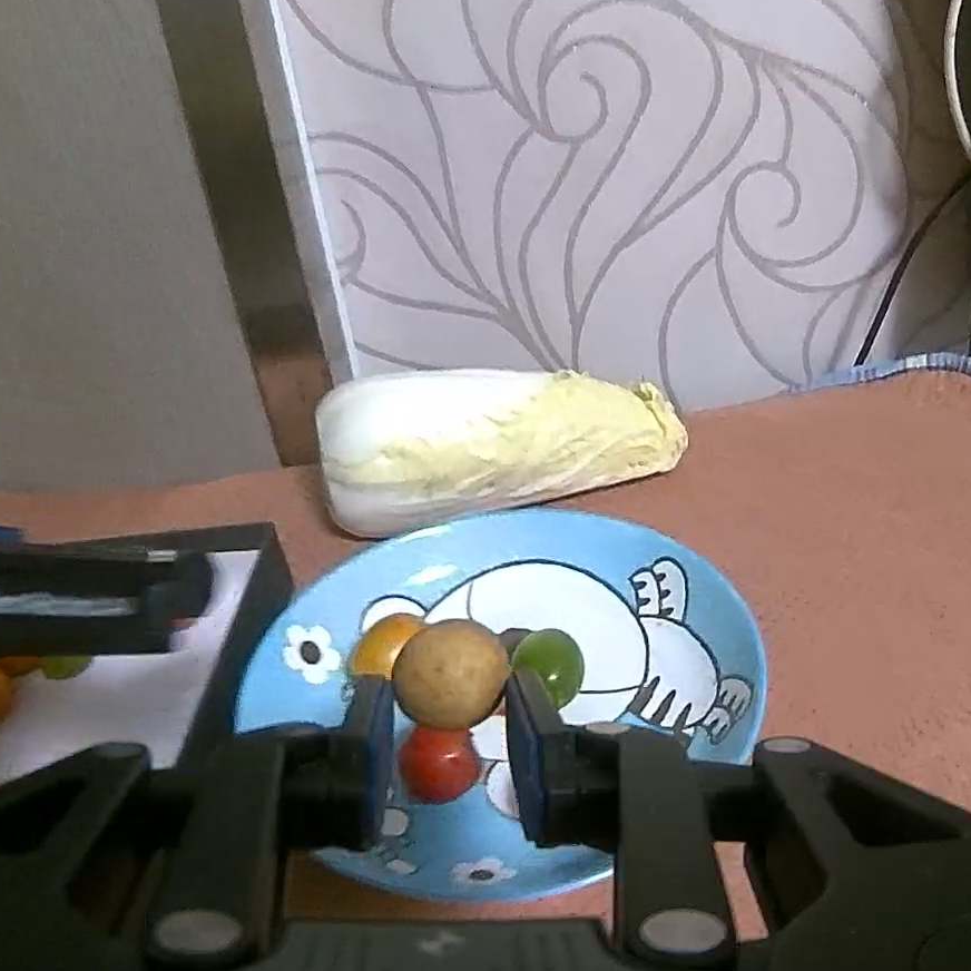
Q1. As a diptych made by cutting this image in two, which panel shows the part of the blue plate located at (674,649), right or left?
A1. Right

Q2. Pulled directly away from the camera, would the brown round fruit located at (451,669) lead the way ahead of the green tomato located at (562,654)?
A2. No

